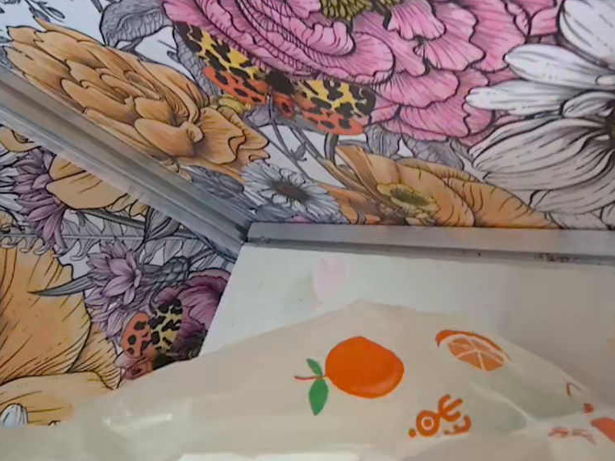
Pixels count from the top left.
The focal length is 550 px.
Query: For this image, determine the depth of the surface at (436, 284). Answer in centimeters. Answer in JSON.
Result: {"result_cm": 52.1}
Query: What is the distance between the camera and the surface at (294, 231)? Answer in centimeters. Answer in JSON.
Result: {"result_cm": 74.2}
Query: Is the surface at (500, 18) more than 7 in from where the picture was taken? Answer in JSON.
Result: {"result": true}
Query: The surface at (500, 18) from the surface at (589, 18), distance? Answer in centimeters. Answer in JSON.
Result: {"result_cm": 4.5}
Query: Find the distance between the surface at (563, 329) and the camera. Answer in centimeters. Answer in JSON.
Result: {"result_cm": 41.2}
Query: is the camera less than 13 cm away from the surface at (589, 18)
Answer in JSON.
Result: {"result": false}
